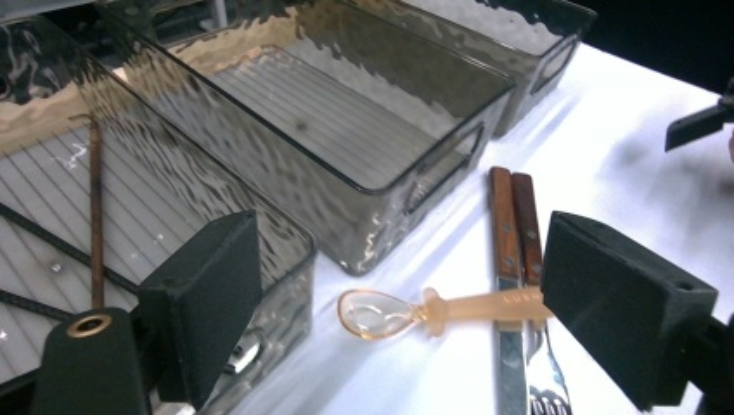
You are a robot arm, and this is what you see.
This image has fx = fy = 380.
Which is nearer in depth, the spot at pixel (532, 85) or the spot at pixel (116, 92)?

spot at pixel (116, 92)

Please compare the spot at pixel (239, 154) and the spot at pixel (492, 59) and say which is nearer to the camera.

spot at pixel (239, 154)

how far away is the spot at pixel (459, 398) from the camera in this shot
Measure in mm. Number only.

189

Next, the distance between the spot at pixel (492, 59) and the spot at pixel (239, 154). Measure in mm. Number only.

202

So how far away from us is the spot at pixel (693, 108) in this picture (mm)? Number only.

406

How long would a straight line from the spot at pixel (513, 343) to the spot at pixel (532, 85) be (mm)? Number only.

206

